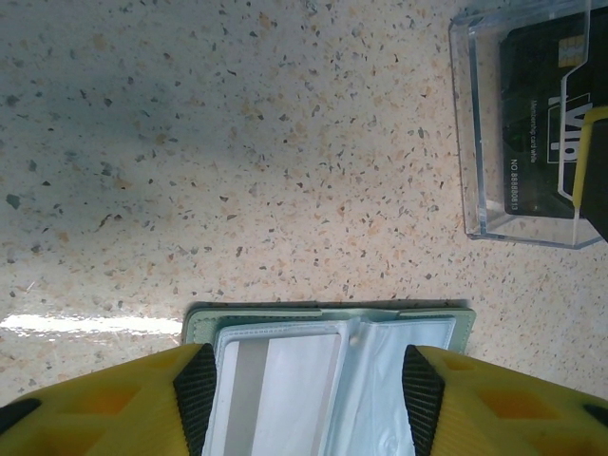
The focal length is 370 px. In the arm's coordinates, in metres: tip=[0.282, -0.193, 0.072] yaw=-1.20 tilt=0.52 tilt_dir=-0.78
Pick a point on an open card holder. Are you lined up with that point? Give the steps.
Open card holder: pixel (328, 318)
Spot straight below the gripper: (236, 276)
Error right in the image ≈ 0.040 m
Error up in the image ≈ -0.027 m
Image right, in the arm's axes = (cos(yaw), sin(yaw)) = (cos(-1.20), sin(-1.20)) = (0.362, -0.932)
Image up, in the arm's axes = (-sin(yaw), cos(yaw)) = (0.932, 0.362)
Move = error right * image right + error up * image up = 0.040 * (0.362, -0.932) + (-0.027) * (0.932, 0.362) = (-0.011, -0.047) m
Goal = tip + move = (0.282, -0.193) + (-0.011, -0.047) = (0.271, -0.240) m
Length of the move = sqrt((-0.011)^2 + (-0.047)^2) = 0.048 m
Lined up (within 0.02 m)? 0.048 >= 0.02, so no
